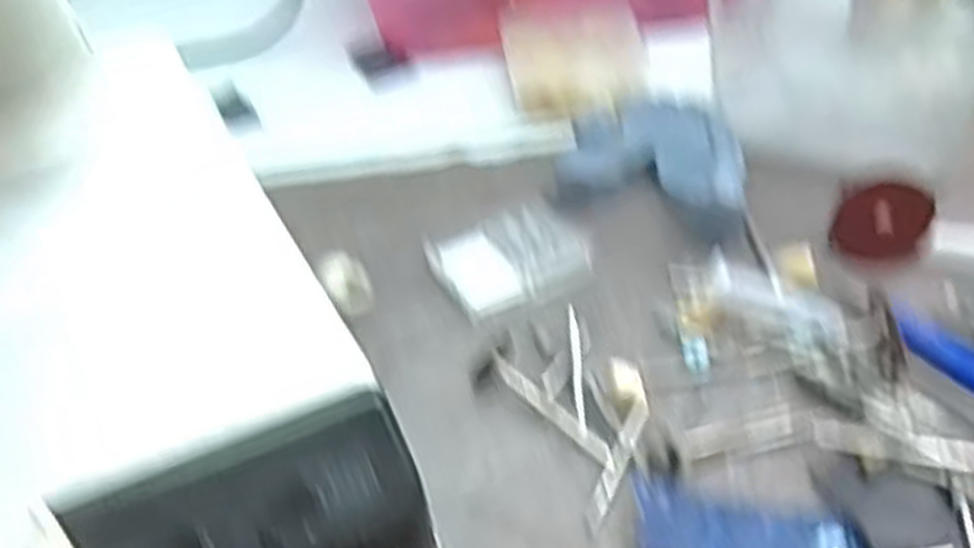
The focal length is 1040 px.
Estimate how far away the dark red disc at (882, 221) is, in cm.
32.5
